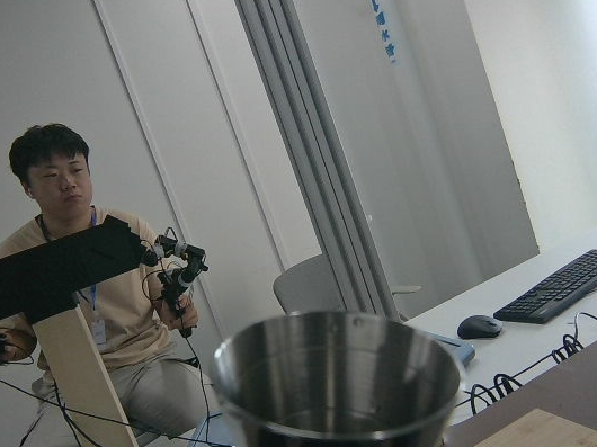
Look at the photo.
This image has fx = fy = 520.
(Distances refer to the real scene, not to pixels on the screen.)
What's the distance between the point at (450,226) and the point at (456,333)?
About 147cm, straight-line.

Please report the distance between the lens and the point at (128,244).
114cm, roughly.

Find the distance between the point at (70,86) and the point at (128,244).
Around 152cm.

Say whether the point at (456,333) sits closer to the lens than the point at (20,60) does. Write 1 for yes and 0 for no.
1

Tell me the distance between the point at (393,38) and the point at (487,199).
Straight line: 91cm.

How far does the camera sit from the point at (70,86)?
I'd estimate 234cm.

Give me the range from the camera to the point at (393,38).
About 261cm.

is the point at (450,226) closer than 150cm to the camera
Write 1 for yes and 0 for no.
0

